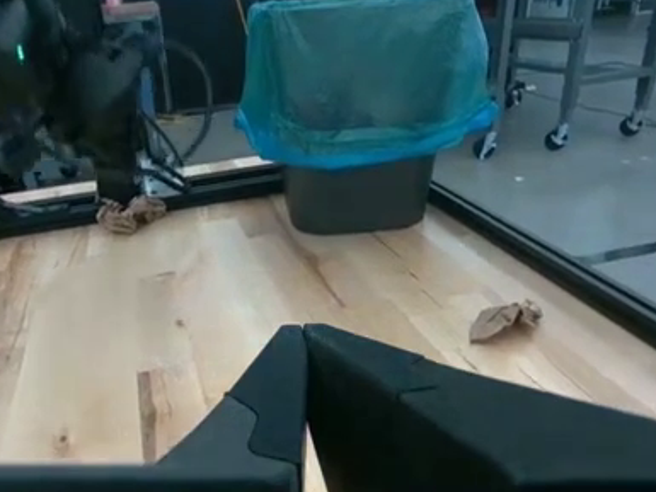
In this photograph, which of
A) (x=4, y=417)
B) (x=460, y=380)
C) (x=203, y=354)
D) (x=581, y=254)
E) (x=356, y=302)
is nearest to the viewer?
(x=460, y=380)

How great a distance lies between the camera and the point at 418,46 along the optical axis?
0.528m

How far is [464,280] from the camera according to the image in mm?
522

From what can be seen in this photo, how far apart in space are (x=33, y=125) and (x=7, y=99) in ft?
0.295

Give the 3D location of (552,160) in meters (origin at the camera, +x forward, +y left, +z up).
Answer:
(3.188, -1.202, 0.462)

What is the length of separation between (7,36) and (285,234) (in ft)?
1.138

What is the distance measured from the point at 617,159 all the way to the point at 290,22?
3.114m

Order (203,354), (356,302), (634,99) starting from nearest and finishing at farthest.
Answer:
1. (203,354)
2. (356,302)
3. (634,99)

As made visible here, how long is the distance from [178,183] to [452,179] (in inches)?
94.95

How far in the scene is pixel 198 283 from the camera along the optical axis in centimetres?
52.1

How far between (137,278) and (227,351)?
16.4 cm

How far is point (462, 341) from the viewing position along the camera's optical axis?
1.434 ft

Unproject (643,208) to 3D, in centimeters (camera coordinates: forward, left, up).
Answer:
(257.9, -134.1, 16.1)

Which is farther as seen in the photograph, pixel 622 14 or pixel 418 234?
pixel 622 14

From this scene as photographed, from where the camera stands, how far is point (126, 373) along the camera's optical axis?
15.70 inches

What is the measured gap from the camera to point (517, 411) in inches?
2.30

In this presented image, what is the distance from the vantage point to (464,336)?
44.2 centimetres

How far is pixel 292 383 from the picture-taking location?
0.079 m

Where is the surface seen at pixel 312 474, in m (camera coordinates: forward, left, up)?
(0.088, 0.003, -0.037)

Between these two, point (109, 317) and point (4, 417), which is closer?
point (4, 417)

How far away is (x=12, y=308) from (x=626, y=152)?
3.452 metres

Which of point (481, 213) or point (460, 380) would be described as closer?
point (460, 380)

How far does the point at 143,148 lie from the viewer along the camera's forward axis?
654 mm
